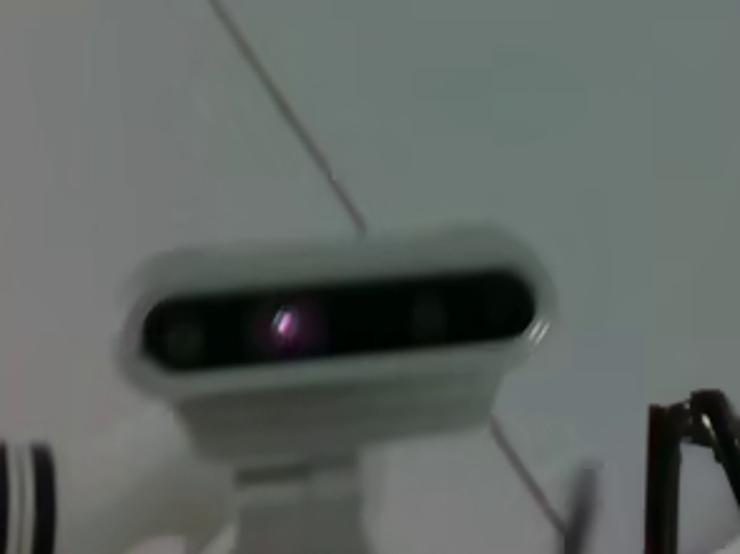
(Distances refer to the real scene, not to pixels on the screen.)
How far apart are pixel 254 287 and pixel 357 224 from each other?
1.341ft

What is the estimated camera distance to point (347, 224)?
0.70 m

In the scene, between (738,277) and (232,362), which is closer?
(232,362)

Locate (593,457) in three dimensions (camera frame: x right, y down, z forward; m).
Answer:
(0.109, 0.089, 0.747)

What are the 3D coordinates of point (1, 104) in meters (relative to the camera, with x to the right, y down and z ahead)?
(-0.161, -0.076, 0.680)

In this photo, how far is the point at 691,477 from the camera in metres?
0.77

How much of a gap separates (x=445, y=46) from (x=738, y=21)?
0.14 meters

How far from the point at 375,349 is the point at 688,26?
0.46 metres

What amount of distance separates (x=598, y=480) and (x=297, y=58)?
254 millimetres

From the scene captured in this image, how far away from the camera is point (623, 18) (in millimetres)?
707

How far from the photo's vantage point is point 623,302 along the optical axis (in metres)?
0.73

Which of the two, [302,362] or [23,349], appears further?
[23,349]

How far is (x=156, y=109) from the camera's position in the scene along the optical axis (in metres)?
0.69

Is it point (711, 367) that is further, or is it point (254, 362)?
point (711, 367)

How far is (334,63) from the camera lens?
2.274ft

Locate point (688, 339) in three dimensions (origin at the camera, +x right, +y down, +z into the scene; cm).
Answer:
(15.6, 3.1, 74.2)

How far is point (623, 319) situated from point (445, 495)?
0.12 metres

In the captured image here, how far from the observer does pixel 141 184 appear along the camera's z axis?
69.4 centimetres

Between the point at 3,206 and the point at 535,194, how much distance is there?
0.24 meters

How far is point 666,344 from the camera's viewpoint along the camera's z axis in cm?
74.1

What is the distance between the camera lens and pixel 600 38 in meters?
0.71
